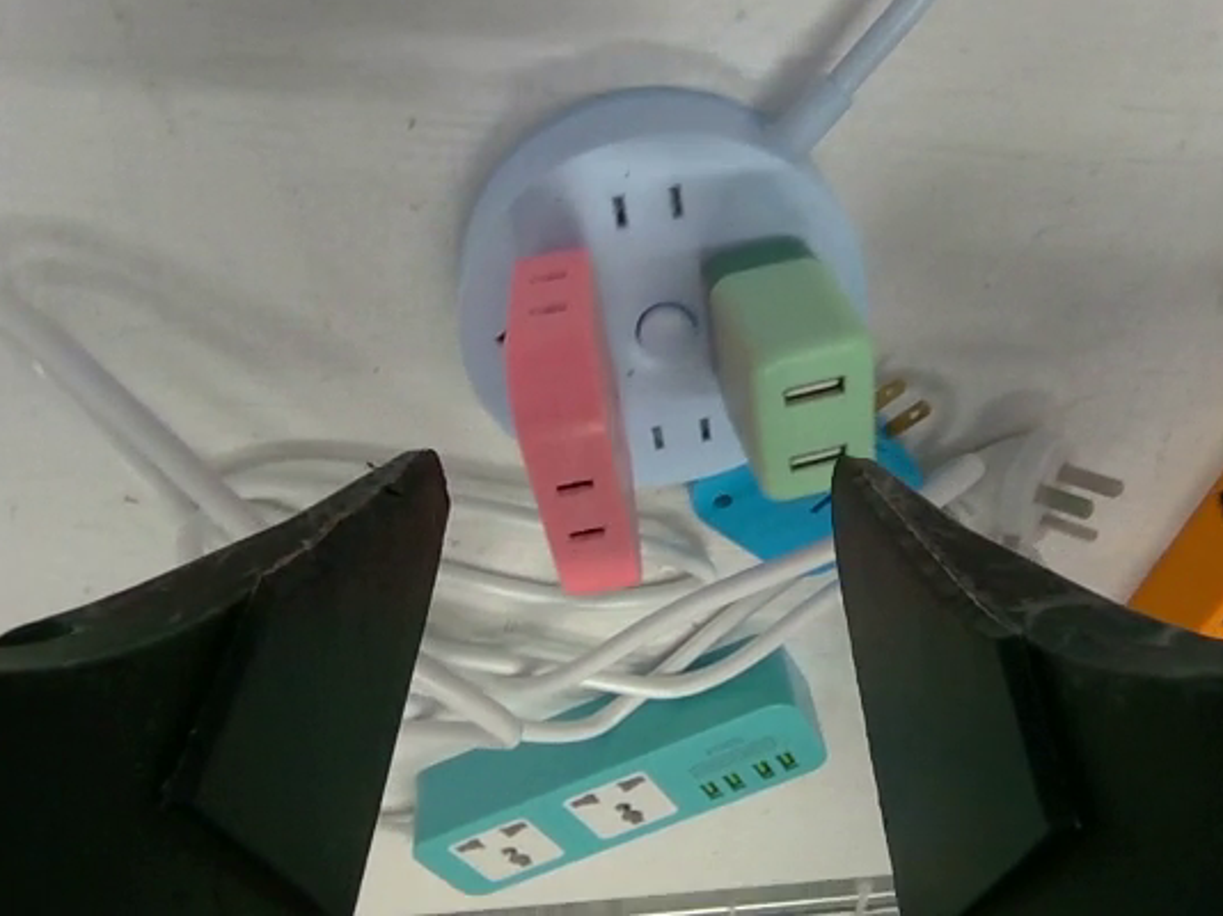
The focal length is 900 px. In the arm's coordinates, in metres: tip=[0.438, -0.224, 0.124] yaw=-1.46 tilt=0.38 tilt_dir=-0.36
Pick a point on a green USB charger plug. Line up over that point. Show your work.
Green USB charger plug: pixel (788, 337)
Spot straight below the gripper: (620, 409)
Error right in the image ≈ 0.035 m
Error up in the image ≈ 0.006 m
Image right, in the arm's axes = (cos(yaw), sin(yaw)) = (cos(-1.46), sin(-1.46)) = (0.111, -0.994)
Image up, in the arm's axes = (-sin(yaw), cos(yaw)) = (0.994, 0.111)
Move = error right × image right + error up × image up = 0.035 × (0.111, -0.994) + 0.006 × (0.994, 0.111) = (0.010, -0.034) m
New position = tip + move = (0.438, -0.224) + (0.010, -0.034) = (0.448, -0.258) m
Length of the move = √(0.010² + (-0.034)²) = 0.035 m
Lined up before moving (within 0.02 m)? 0.035 ≥ 0.02, so no
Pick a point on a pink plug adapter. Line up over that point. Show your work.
Pink plug adapter: pixel (559, 372)
Spot straight below the gripper: (620, 409)
Error right in the image ≈ -0.010 m
Error up in the image ≈ 0.007 m
Image right, in the arm's axes = (cos(yaw), sin(yaw)) = (cos(-1.46), sin(-1.46)) = (0.111, -0.994)
Image up, in the arm's axes = (-sin(yaw), cos(yaw)) = (0.994, 0.111)
Move = error right × image right + error up × image up = -0.010 × (0.111, -0.994) + 0.007 × (0.994, 0.111) = (0.006, 0.011) m
New position = tip + move = (0.438, -0.224) + (0.006, 0.011) = (0.444, -0.213) m
Length of the move = √(0.006² + 0.011²) = 0.013 m
Lined up before moving (within 0.02 m)? 0.013 < 0.02, so yes
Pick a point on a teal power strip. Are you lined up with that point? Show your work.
Teal power strip: pixel (505, 818)
Spot straight below the gripper: (620, 409)
Error right in the image ≈ -0.043 m
Error up in the image ≈ -0.220 m
Image right, in the arm's axes = (cos(yaw), sin(yaw)) = (cos(-1.46), sin(-1.46)) = (0.111, -0.994)
Image up, in the arm's axes = (-sin(yaw), cos(yaw)) = (0.994, 0.111)
Move = error right × image right + error up × image up = -0.043 × (0.111, -0.994) + (-0.220) × (0.994, 0.111) = (-0.223, 0.018) m
New position = tip + move = (0.438, -0.224) + (-0.223, 0.018) = (0.215, -0.206) m
Length of the move = √((-0.223)² + 0.018²) = 0.224 m
Lined up (within 0.02 m)? 0.224 ≥ 0.02, so no
